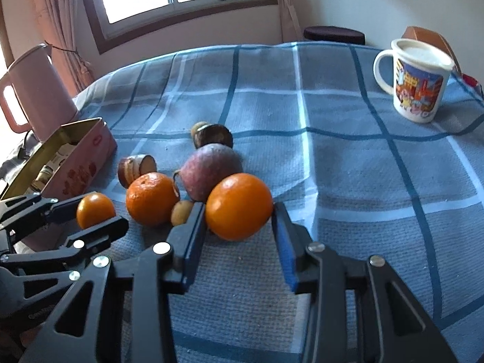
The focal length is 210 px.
### In normalised coordinates running from -1 at the left edge to +1 at the right edge, is the blue checked cloth near (372, 180)'s horizontal coordinate negative or positive?
positive

### Pulling the blue checked cloth near (372, 180) to centre it in the picture: is the trailing edge its right or left side?
right

